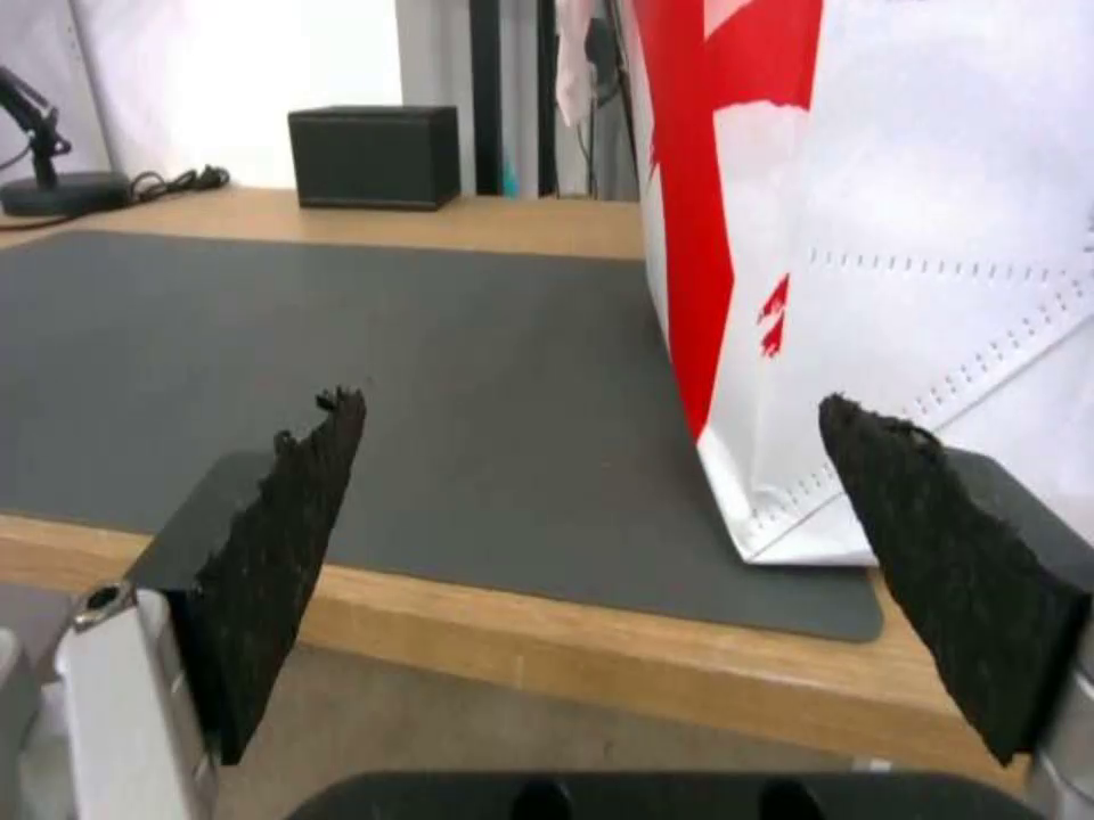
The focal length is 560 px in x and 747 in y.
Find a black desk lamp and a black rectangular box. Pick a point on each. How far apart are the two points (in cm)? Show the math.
Black desk lamp: at (51, 195), depth ≈ 73.4 cm
Black rectangular box: at (359, 155), depth ≈ 73.9 cm
Offset in the image plane ≈ 41.1 cm
Depth offset = 73.9 - 73.4 = 0.5 cm
Distance = √(offset in the image plane² + depth offset²) = √(41.1² + 0.5²) = 41.1 cm
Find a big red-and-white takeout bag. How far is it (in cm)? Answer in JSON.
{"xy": [867, 169], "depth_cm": 18.5}
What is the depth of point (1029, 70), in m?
0.169
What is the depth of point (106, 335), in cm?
42.7
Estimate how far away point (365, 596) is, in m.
0.226
